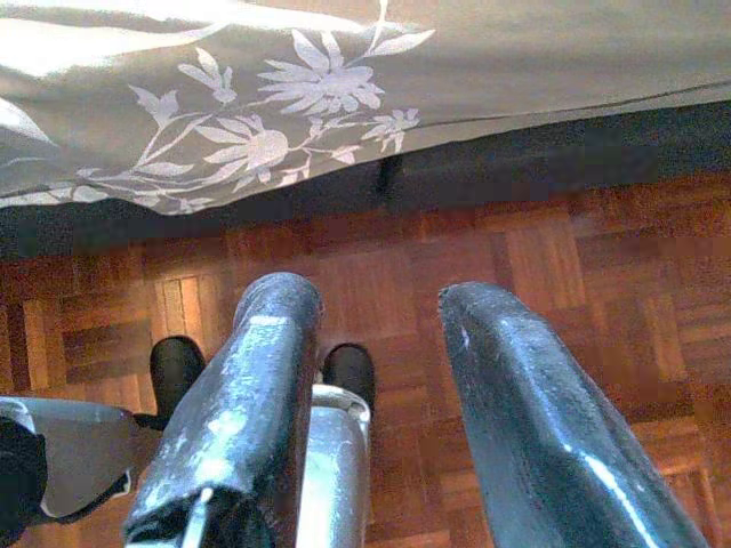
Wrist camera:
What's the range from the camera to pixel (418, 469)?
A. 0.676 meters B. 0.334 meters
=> A
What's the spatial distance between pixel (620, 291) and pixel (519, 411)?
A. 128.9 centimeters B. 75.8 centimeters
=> B
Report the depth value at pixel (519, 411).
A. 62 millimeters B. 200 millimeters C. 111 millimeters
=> A
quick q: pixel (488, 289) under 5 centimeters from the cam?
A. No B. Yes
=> A
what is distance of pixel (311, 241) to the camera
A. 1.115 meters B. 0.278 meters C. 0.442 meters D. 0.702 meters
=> D
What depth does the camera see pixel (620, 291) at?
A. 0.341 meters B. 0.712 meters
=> B
